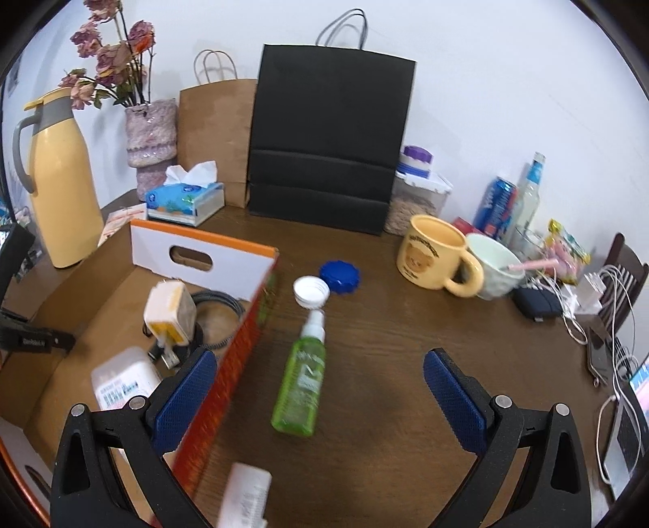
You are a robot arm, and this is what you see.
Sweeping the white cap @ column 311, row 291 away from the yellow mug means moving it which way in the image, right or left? Left.
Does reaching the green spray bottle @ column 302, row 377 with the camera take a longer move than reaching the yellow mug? No.
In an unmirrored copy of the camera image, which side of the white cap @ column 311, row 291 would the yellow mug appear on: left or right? Right.
